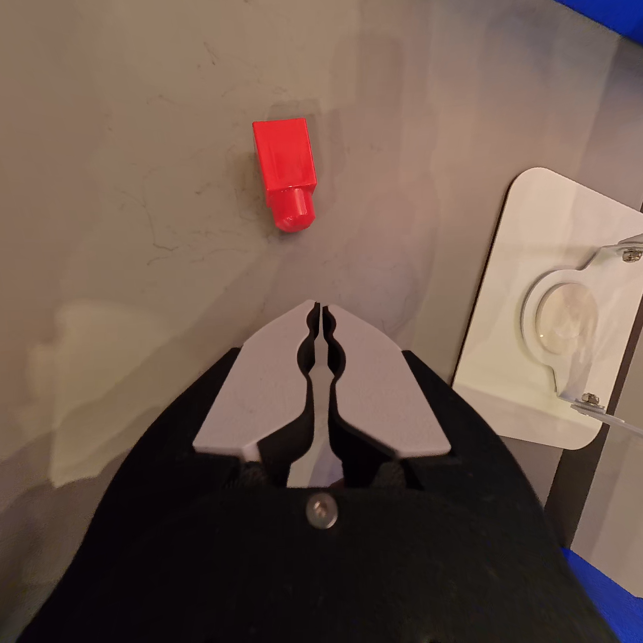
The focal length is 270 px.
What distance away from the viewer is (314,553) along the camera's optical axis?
45 millimetres

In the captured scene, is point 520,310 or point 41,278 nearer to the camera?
point 41,278

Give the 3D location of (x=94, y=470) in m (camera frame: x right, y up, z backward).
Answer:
(-0.152, -0.100, -0.181)

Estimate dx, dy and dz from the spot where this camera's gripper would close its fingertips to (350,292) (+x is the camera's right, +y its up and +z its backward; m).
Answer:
(0.022, 0.014, -0.060)

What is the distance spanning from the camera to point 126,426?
0.18 meters

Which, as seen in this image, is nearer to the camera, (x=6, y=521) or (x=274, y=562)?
(x=274, y=562)

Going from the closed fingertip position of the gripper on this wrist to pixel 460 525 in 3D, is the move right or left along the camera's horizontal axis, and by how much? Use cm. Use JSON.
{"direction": "right", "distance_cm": 2.4}

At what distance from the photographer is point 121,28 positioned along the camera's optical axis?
0.16 m

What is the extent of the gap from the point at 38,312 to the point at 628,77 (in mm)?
493

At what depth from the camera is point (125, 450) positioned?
0.603ft

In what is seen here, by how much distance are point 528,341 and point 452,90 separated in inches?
8.25

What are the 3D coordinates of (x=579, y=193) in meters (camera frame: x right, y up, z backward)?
(0.222, 0.110, -0.232)

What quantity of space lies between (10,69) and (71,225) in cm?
8.9

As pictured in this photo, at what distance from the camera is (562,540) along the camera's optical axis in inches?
10.54

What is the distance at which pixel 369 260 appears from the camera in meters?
0.21

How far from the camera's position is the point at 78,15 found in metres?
0.16

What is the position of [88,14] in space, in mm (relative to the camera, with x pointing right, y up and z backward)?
(-137, 181, -159)

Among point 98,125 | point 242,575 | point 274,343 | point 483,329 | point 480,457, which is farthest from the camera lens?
point 483,329

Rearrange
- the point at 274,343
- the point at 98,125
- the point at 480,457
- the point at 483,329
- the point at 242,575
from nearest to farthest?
the point at 242,575 < the point at 480,457 < the point at 274,343 < the point at 98,125 < the point at 483,329

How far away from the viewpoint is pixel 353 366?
89 millimetres

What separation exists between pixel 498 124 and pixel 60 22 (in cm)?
30.0

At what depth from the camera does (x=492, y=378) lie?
0.761 ft

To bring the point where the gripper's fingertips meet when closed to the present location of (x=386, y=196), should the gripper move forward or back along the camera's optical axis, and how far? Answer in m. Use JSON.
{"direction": "forward", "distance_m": 0.059}

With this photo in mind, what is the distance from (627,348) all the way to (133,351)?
16.93 inches

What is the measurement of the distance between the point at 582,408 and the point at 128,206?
14.70 inches

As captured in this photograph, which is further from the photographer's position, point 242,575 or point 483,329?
point 483,329

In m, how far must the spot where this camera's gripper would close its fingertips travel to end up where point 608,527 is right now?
0.39
